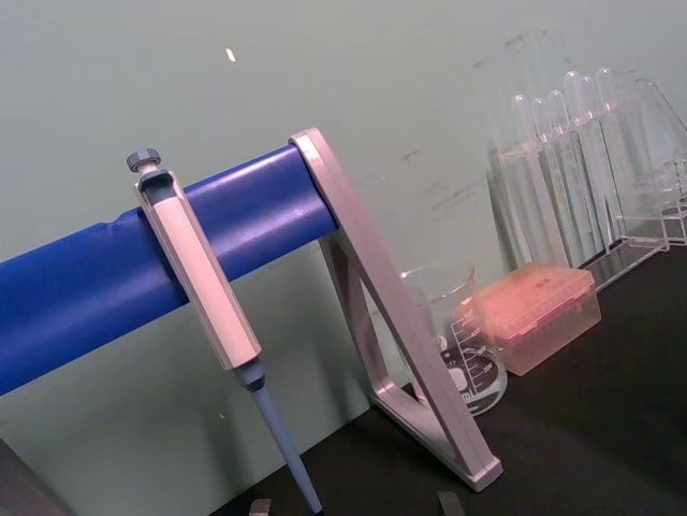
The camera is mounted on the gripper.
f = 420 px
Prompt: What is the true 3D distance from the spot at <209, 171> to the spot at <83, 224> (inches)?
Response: 4.3

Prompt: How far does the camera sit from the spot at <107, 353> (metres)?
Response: 0.350

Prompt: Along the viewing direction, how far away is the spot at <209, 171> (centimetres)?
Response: 37.0

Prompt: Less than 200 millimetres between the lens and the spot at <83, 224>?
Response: No

